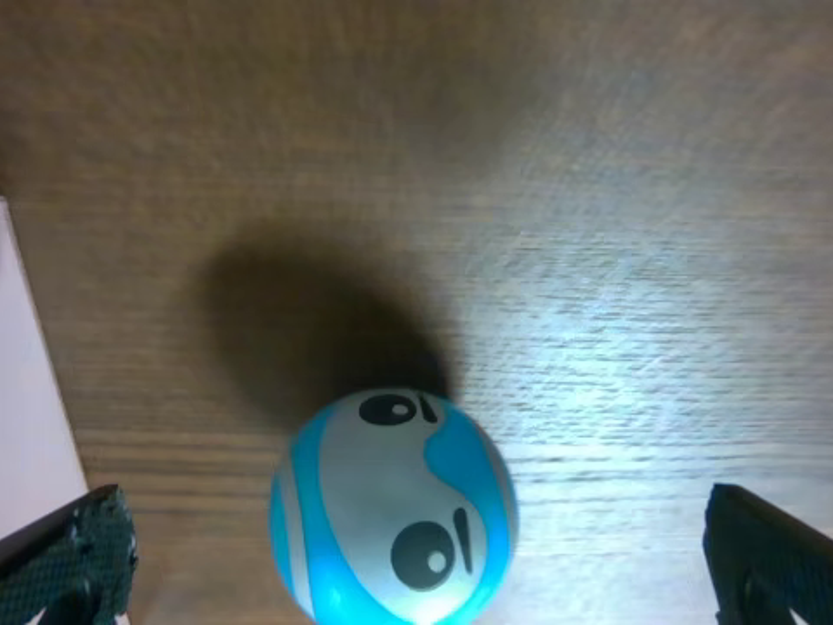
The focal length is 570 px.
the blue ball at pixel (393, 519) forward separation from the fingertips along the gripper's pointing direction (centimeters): 1.1
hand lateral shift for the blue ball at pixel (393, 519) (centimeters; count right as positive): -0.2
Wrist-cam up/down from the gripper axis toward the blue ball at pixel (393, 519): down
